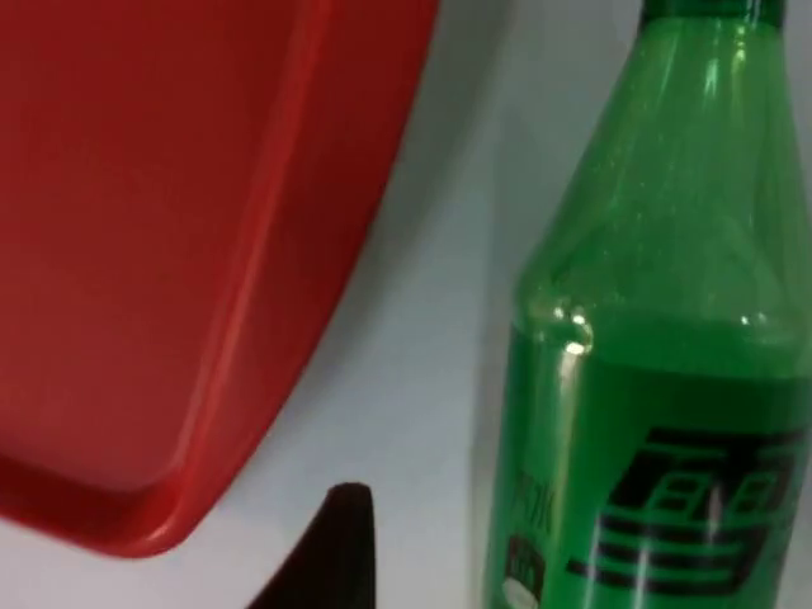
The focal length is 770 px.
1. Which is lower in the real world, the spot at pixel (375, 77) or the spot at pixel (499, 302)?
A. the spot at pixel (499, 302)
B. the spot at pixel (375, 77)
A
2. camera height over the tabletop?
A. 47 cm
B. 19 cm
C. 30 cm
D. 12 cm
B
